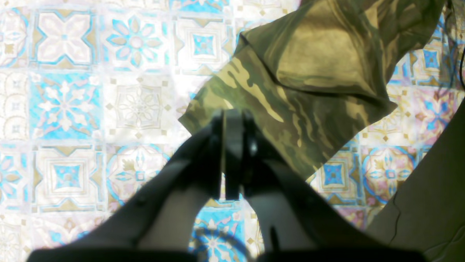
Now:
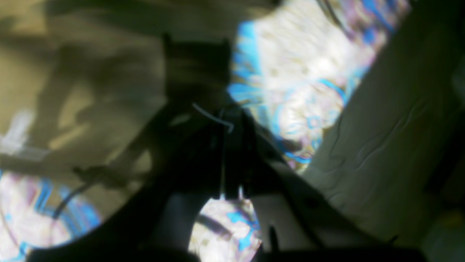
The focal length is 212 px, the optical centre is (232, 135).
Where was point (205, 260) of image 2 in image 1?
hidden
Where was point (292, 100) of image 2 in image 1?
[376, 155]
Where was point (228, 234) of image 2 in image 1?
hidden
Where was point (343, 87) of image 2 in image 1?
[414, 155]
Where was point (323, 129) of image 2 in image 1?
[398, 181]
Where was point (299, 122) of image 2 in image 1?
[379, 171]
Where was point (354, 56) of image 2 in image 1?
[421, 137]
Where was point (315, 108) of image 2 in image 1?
[392, 164]
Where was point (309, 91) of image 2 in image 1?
[388, 152]
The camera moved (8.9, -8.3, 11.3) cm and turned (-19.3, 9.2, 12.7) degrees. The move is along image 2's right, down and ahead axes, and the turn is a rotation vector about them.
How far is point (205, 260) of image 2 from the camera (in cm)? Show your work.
In image 1: hidden, so can't triangulate
Depth ≈ 20.8 cm
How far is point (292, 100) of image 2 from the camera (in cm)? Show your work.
In image 1: (376, 155)
Lens distortion: small
With the camera's turn undone = (376, 155) rotated by (19.3, -9.2, -12.7) degrees = (329, 57)
Disparity in y = 57 - 100 = -43 px
Pixels from centre = 57 - 135 = -78 px
Depth = (focal length · move down - pixels from centre · move ahead) / disparity = (212 · (-8.3) - (-78) · 11.3) / (-43) = (-1759.6 - (-881.4)) / (-43) = -878.2 / (-43) = 20.4 cm
